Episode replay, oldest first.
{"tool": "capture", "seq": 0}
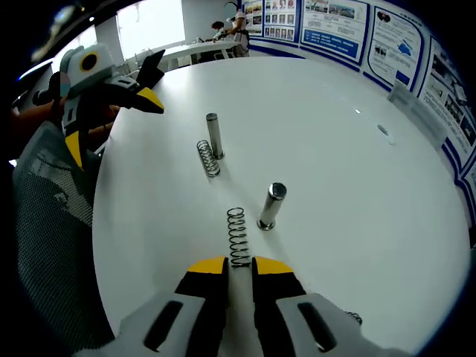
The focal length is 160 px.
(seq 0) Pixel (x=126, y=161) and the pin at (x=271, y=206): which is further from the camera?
pixel (x=126, y=161)
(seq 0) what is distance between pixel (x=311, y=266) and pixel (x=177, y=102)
36.5 cm
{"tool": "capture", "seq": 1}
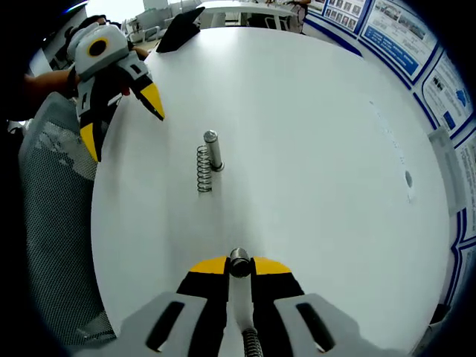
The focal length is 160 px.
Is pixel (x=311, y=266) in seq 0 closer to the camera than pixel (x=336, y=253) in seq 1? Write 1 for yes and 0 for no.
1
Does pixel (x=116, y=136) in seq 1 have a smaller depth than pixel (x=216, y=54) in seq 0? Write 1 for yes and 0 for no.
1
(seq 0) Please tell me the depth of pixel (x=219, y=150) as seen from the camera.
17.8 cm
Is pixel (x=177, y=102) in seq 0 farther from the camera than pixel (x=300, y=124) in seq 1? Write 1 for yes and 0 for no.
1
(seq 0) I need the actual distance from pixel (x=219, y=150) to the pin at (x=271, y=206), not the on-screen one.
10.4 cm
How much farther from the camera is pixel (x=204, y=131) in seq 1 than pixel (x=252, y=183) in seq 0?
2.6 cm
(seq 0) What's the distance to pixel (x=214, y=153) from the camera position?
18.4 cm
